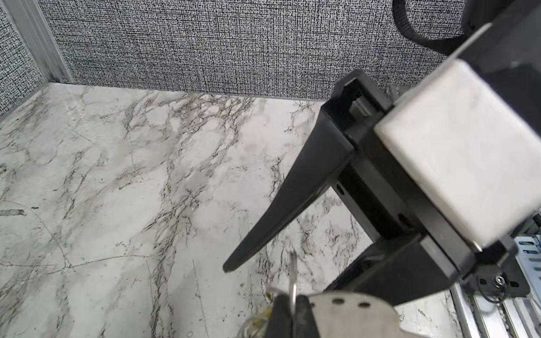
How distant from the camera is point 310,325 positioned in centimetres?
8.3

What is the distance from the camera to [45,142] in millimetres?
517

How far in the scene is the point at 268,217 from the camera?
13.7 cm

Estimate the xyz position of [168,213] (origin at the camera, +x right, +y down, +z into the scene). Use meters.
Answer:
(-0.133, 0.053, 0.420)

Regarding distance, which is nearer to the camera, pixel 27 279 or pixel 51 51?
pixel 27 279

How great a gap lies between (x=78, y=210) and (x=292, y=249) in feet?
0.948

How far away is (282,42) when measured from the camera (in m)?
0.589

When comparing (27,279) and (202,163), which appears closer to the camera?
(27,279)

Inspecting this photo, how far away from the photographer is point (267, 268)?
366 mm

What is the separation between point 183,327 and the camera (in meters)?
0.329

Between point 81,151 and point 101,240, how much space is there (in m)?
0.176

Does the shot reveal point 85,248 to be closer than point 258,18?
Yes

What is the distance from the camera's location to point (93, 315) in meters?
0.339

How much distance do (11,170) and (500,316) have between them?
0.660 m

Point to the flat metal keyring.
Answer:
[358, 326]

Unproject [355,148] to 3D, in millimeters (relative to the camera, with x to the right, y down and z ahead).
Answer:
(38, -9, 133)

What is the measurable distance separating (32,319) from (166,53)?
475mm

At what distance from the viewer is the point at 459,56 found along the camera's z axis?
0.190 ft
